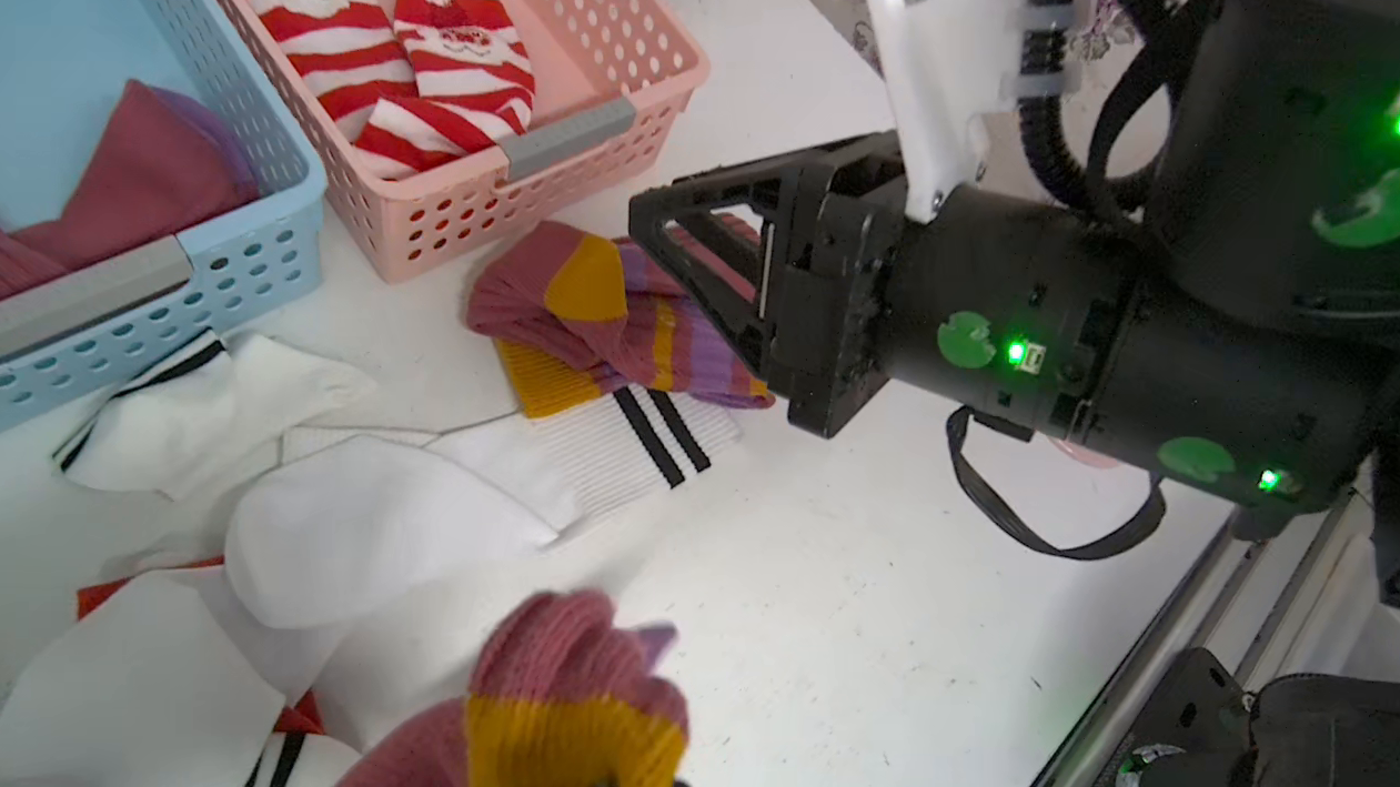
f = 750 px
(1) To protect a centred gripper from the white sock near (214, 400), on which side should a bumper pad go, left or right?
A: left
B: right
Solution: A
(2) If this photo were printed across a two-page spread, which page would the white sock near (214, 400) be on, right or left?
A: left
B: right
Solution: A
